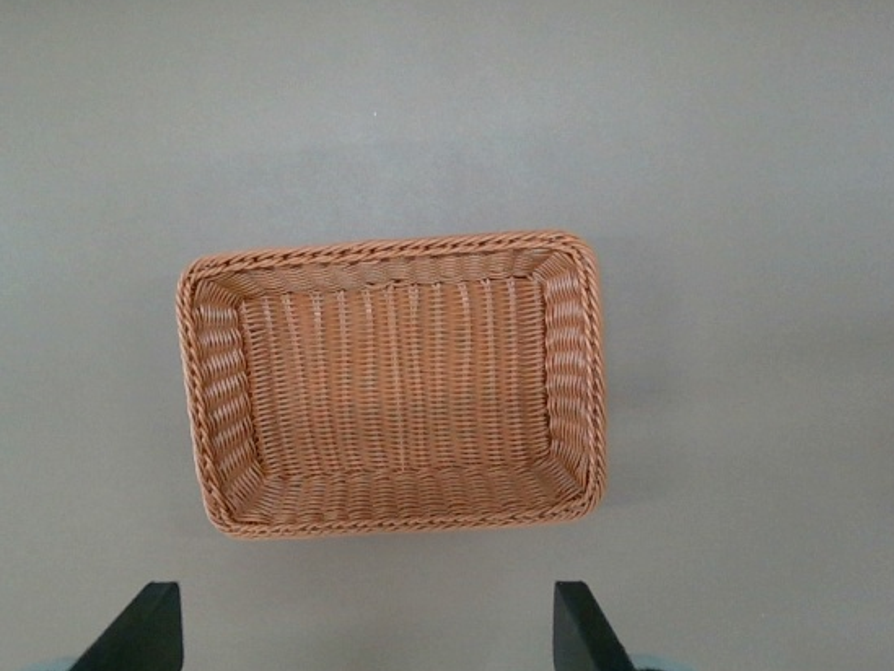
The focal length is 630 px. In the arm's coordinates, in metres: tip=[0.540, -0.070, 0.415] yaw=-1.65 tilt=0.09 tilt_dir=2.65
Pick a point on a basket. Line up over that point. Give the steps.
Basket: pixel (383, 386)
Spot straight below the gripper: (414, 346)
Error right in the picture ≈ -0.029 m
Error up in the picture ≈ -0.036 m
Picture right, in the arm's axes = (cos(yaw), sin(yaw)) = (cos(-1.65), sin(-1.65)) = (-0.079, -0.997)
Picture up, in the arm's axes = (-sin(yaw), cos(yaw)) = (0.997, -0.079)
Move = error right * picture right + error up * picture up = -0.029 * (-0.079, -0.997) + (-0.036) * (0.997, -0.079) = (-0.034, 0.032) m
Goal = tip + move = (0.540, -0.070) + (-0.034, 0.032) = (0.506, -0.038) m
Distance to move = sqrt((-0.034)^2 + 0.032^2) = 0.047 m
Lined up already (within 0.02 m)? 0.047 >= 0.02, so no
